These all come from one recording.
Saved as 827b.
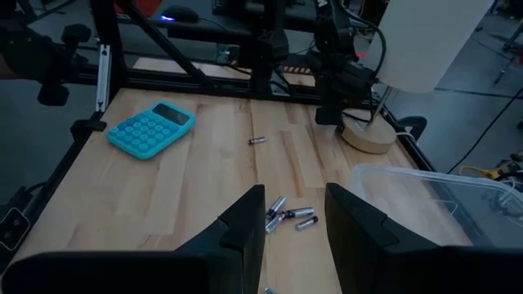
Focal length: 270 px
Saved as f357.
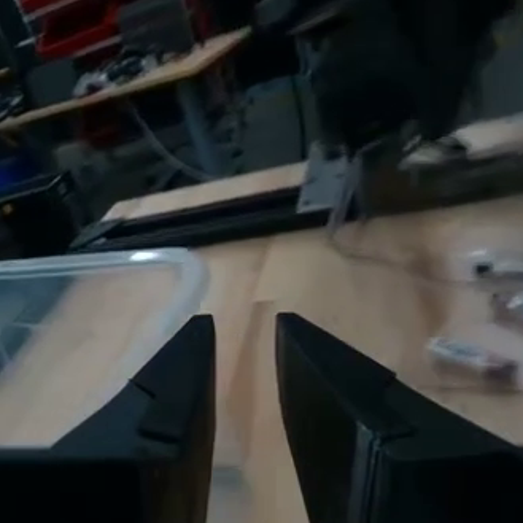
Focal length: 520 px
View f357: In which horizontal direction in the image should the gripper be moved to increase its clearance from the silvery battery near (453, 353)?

left

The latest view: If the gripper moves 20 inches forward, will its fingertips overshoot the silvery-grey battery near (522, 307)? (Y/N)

Y

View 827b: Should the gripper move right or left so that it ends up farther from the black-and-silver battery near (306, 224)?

left

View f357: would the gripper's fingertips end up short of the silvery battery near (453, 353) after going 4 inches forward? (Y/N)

Y

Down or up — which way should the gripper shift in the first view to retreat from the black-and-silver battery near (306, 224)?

up

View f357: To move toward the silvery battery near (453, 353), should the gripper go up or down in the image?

down

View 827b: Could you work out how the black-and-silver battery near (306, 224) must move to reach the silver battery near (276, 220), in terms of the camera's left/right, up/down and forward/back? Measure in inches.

left by 2.0 inches / up by 0.3 inches / back by 0.3 inches

